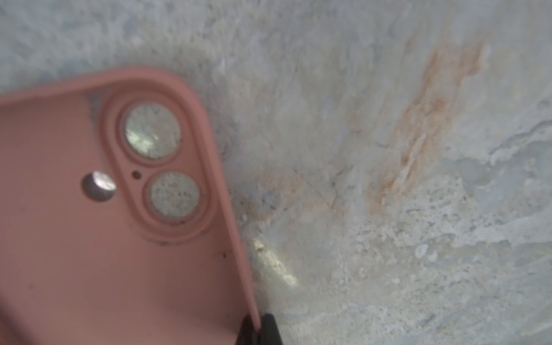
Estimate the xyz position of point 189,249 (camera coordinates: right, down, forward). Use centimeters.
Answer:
(-2.8, 2.3, 7.9)

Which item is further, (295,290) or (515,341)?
(515,341)

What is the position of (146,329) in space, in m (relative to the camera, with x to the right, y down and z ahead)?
(-0.046, 0.052, 0.085)

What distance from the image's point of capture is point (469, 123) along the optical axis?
0.09 metres

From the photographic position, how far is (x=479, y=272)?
0.394 ft

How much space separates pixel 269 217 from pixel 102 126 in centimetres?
5.3

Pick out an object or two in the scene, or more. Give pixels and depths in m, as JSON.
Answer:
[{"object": "phone case", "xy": [56, 244], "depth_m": 0.069}]

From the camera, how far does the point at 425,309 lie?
0.12 m

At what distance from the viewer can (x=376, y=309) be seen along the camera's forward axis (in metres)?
0.11

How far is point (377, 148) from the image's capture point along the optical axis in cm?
8.5

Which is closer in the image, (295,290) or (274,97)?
(274,97)

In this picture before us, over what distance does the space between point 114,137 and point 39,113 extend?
1.7 centimetres

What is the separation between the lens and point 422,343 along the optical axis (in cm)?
12.8

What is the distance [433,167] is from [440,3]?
4.7 cm

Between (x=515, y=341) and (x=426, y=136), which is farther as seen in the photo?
(x=515, y=341)

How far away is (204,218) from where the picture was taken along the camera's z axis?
0.253ft

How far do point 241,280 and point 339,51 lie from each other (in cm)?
7.3

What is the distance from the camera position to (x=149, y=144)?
6.7cm
